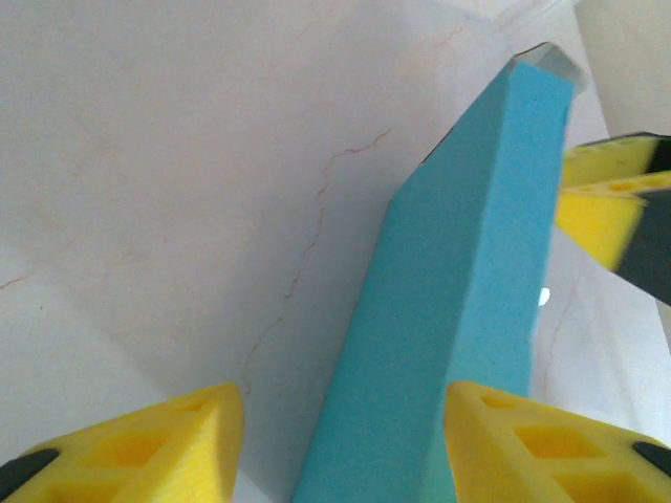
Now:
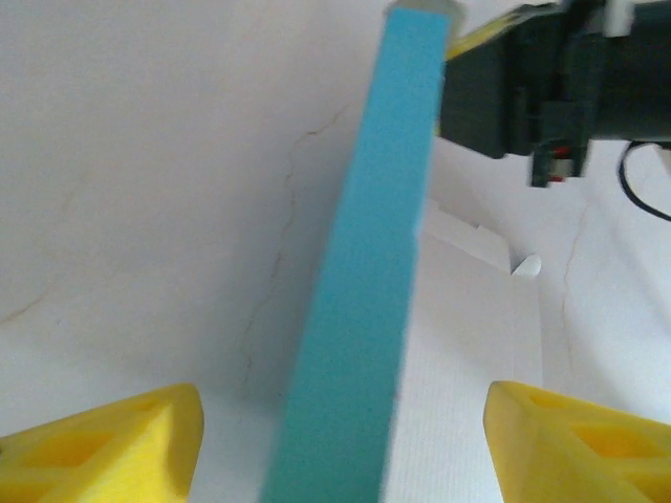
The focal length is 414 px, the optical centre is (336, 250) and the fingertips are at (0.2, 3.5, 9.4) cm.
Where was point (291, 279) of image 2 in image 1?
[306, 303]
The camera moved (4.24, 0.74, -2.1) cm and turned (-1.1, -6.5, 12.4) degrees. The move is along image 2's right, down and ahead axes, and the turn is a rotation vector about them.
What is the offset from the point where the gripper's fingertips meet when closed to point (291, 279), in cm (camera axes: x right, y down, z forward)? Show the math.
In image 1: (306, 303)
Lens distortion: small
Without the rotation = (306, 303) rotated by (1.1, 6.5, -12.4) degrees = (364, 295)
Parallax in x = 364 − 291 = 73 px
Pixels from centre = 364 − 336 = 28 px
Depth = (focal length × move right − pixels from centre × move ahead) ÷ parallax = (414 × 4.24 − 28 × (-2.1)) ÷ 73 = (1755.36 − (-58.8)) ÷ 73 = 1814.16 ÷ 73 = 24.9 cm
Right of the camera = (x − centre x) × depth ÷ focal length = (291 − 336) × 24.9 ÷ 414 = -2.7 cm
Down from the camera = (y − centre y) × depth ÷ focal length = (279 − 250) × 24.9 ÷ 414 = 1.7 cm
Offset = (right, down, depth) − fingertips = (-2.7, 1.7, 24.9) − (0.2, 3.5, 9.4) = (-2.9, -1.8, 15.5) cm
Between the fingers? no
